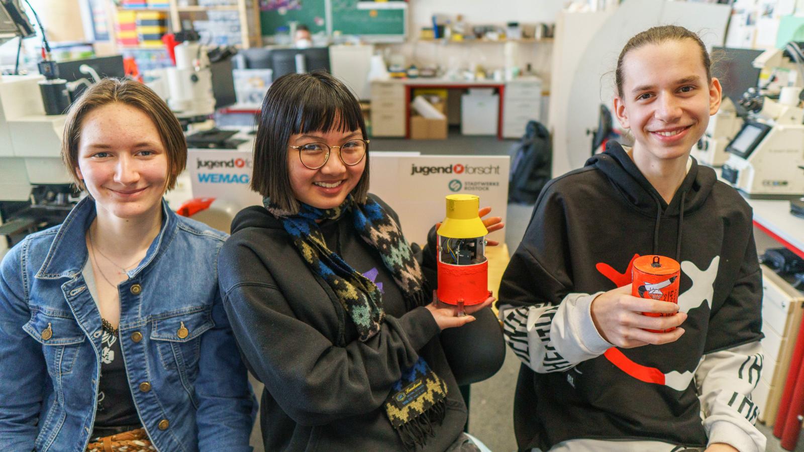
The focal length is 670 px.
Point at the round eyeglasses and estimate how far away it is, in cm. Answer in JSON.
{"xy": [324, 151], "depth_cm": 123.9}
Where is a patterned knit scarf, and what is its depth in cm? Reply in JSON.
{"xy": [367, 301], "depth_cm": 124.4}
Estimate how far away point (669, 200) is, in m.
1.362
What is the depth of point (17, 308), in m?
1.291
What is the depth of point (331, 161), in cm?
123.2
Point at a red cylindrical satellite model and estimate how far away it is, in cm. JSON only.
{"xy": [462, 253], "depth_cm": 127.2}
